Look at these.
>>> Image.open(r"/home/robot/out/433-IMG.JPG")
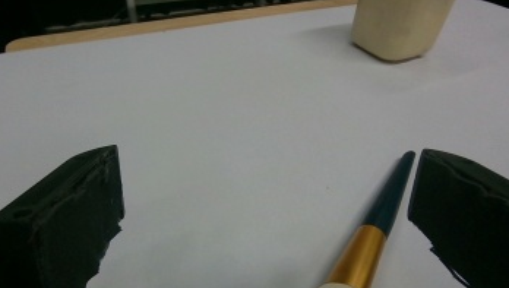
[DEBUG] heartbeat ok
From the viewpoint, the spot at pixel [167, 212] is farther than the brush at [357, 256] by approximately 1.3 inches.
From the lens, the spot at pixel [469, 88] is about 14.3 inches away.
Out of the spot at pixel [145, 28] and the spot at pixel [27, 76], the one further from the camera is the spot at pixel [145, 28].
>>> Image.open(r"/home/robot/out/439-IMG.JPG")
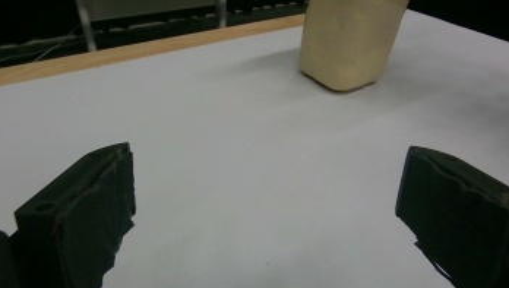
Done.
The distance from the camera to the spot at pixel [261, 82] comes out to 15.1 inches.
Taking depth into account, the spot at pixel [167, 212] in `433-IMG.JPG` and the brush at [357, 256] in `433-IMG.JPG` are 4.7 inches apart.
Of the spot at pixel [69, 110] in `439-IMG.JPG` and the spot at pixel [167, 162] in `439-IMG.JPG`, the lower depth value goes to the spot at pixel [167, 162] in `439-IMG.JPG`.
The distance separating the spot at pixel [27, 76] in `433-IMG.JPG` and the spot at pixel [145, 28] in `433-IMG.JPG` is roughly 8.3 inches.
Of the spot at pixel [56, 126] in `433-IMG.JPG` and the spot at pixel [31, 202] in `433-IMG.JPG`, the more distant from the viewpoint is the spot at pixel [56, 126] in `433-IMG.JPG`.
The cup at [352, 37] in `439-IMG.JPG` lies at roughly 13.0 inches from the camera.
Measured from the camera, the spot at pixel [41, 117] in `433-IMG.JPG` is 10.7 inches away.
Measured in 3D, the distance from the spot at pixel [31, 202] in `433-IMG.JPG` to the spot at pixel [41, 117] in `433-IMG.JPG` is 10.1 inches.
